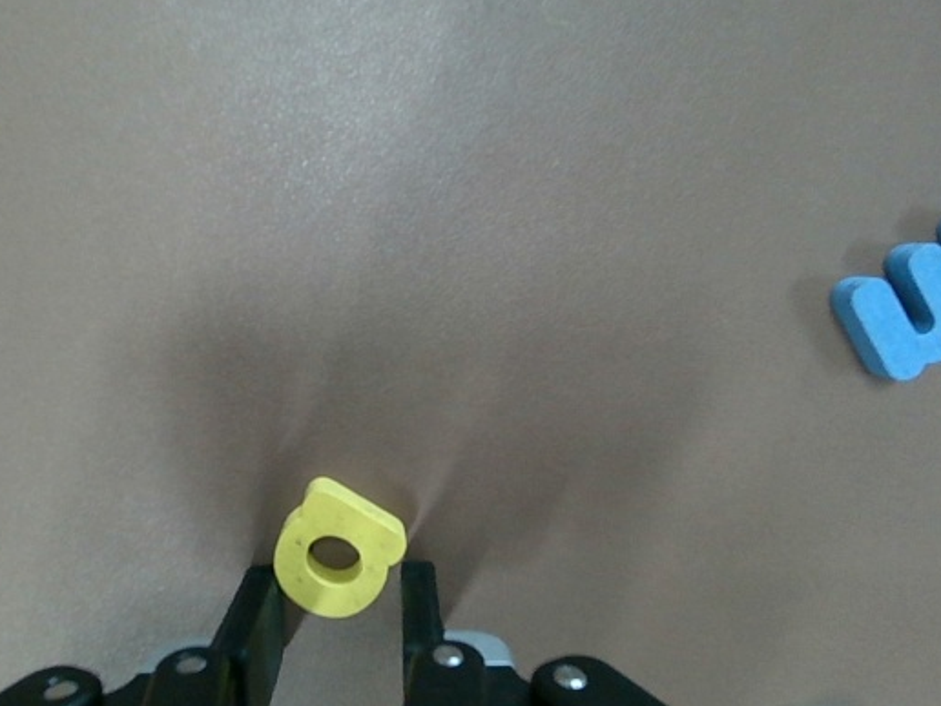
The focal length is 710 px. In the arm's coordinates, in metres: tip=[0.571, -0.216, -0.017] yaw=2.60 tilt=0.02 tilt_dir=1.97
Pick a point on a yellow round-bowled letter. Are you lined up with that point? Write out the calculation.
Yellow round-bowled letter: at (338, 551)
Spot straight below the gripper: (342, 603)
Gap right in the picture ≈ 0.000 m
Gap up in the picture ≈ 0.017 m
Picture right, in the arm's axes = (cos(yaw), sin(yaw)) = (cos(2.60), sin(2.60)) = (-0.857, 0.516)
Picture up, in the arm's axes = (-sin(yaw), cos(yaw)) = (-0.516, -0.857)
Move = gap right × picture right + gap up × picture up = 0.000 × (-0.857, 0.516) + 0.017 × (-0.516, -0.857) = (-0.009, -0.015) m
Target = tip + move = (0.571, -0.216) + (-0.009, -0.015) = (0.562, -0.231) m
Length of the move = √((-0.009)² + (-0.015)²) = 0.017 m
Lined up (within 0.02 m)? 0.017 < 0.02, so yes
